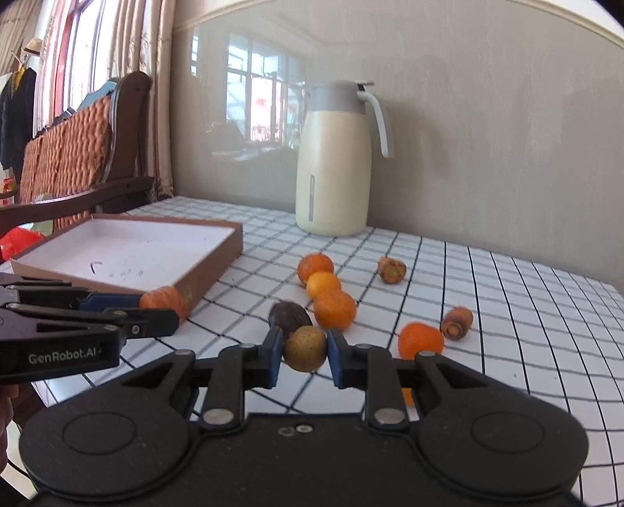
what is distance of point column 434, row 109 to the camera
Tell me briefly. Approximately 456 mm.
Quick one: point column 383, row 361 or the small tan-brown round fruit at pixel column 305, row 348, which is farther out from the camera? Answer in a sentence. The small tan-brown round fruit at pixel column 305, row 348 is further away.
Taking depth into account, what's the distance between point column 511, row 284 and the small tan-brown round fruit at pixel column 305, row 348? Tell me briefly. About 394 mm apart.
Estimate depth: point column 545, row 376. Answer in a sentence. I'd estimate 193 mm.
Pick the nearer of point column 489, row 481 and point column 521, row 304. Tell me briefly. Should be point column 489, row 481.
